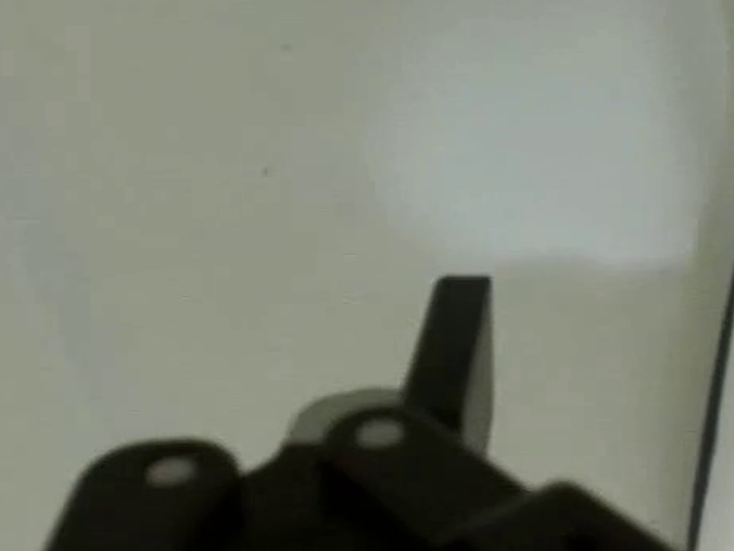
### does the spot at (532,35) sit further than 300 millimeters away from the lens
no

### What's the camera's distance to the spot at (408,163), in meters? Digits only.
0.202

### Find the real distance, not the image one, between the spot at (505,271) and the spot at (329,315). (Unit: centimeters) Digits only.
3.5

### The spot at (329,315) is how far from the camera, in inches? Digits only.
8.6

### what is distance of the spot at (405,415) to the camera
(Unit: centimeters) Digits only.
12.1

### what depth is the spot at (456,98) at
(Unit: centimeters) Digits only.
19.4

